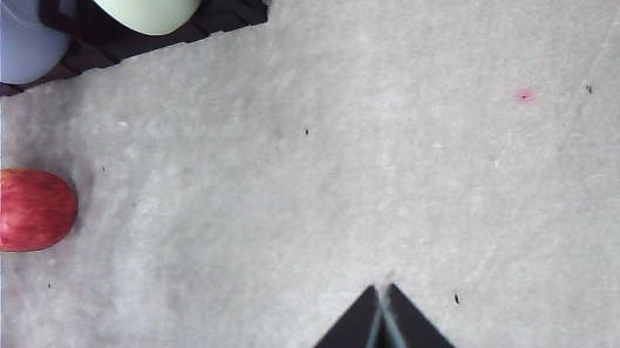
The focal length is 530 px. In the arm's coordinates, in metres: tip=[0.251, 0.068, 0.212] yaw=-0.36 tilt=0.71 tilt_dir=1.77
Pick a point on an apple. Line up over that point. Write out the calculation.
Apple: pixel (34, 211)
Where the gripper would land: (523, 309)
Error right in the picture ≈ -0.388 m
Error up in the picture ≈ 0.074 m
Picture right, in the arm's axes = (cos(yaw), sin(yaw)) = (cos(-0.36), sin(-0.36)) = (0.936, -0.352)
Picture up, in the arm's axes = (-sin(yaw), cos(yaw)) = (0.352, 0.936)
Move = error right * picture right + error up * picture up = -0.388 * (0.936, -0.352) + 0.074 * (0.352, 0.936) = (-0.337, 0.206) m
New position = tip + move = (0.251, 0.068) + (-0.337, 0.206) = (-0.086, 0.274) m
Distance to move = sqrt((-0.337)^2 + 0.206^2) = 0.395 m
Lined up to begin with (within 0.02 m)? 0.395 >= 0.02, so no
